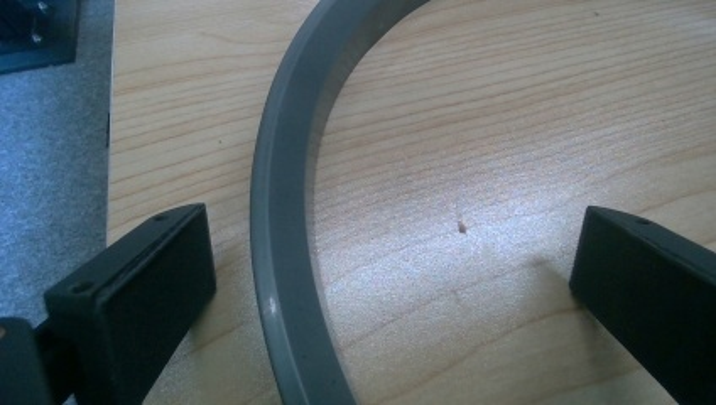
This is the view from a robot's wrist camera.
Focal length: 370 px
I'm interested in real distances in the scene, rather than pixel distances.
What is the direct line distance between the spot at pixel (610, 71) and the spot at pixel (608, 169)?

42 mm

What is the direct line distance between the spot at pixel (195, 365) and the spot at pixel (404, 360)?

51 mm

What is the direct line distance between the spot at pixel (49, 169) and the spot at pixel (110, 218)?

926 mm

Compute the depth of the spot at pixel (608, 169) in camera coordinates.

112 mm

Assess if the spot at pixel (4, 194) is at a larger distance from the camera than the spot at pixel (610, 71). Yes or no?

yes

